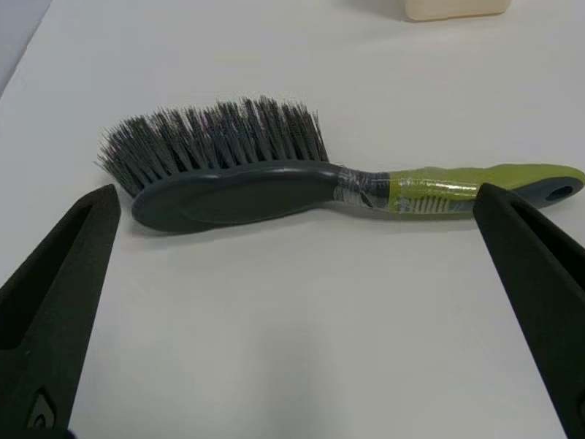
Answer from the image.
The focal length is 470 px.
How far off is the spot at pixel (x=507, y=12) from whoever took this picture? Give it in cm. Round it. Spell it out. forty-two centimetres
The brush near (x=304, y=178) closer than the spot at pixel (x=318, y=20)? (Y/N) Y
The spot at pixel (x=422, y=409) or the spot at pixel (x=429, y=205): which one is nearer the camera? the spot at pixel (x=422, y=409)
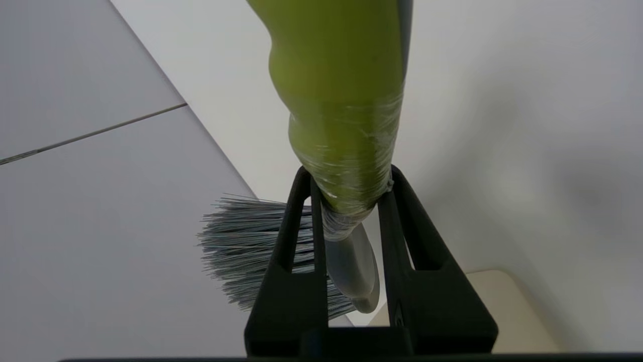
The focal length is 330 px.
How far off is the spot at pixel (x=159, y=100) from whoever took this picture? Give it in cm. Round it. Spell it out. forty centimetres
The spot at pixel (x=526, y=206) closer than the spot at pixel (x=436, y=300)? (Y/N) N
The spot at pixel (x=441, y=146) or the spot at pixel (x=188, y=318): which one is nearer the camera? the spot at pixel (x=441, y=146)
